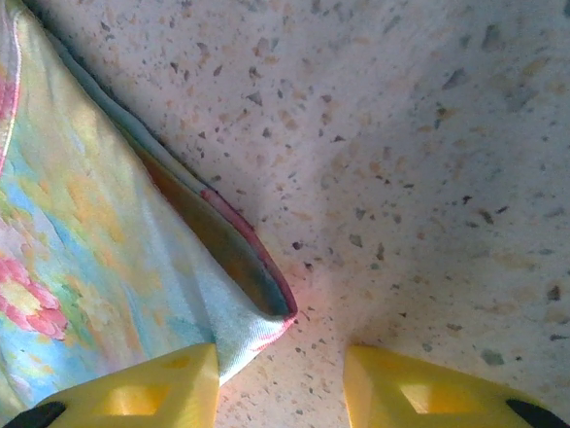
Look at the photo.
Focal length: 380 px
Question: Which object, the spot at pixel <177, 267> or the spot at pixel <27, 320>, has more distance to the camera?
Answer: Between the spot at pixel <177, 267> and the spot at pixel <27, 320>, the one lying at greater depth is the spot at pixel <27, 320>.

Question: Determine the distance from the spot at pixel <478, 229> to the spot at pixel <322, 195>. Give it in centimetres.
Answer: The actual distance between the spot at pixel <478, 229> and the spot at pixel <322, 195> is close to 2.8 cm.

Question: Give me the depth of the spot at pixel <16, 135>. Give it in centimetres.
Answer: In camera coordinates, the spot at pixel <16, 135> has a depth of 11.4 cm.

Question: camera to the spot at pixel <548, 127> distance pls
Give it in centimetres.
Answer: Along the camera's viewing axis, the spot at pixel <548, 127> is 5.4 cm out.

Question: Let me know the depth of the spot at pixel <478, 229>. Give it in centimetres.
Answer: The distance from the camera to the spot at pixel <478, 229> comes out to 6.4 cm.

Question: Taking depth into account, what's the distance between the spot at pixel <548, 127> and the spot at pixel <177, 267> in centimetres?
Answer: Straight-line distance, the spot at pixel <548, 127> to the spot at pixel <177, 267>: 7.6 cm.

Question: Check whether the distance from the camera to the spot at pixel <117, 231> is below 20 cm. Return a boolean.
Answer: True

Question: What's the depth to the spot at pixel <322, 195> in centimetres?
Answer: The spot at pixel <322, 195> lies at roughly 7.6 cm from the camera.

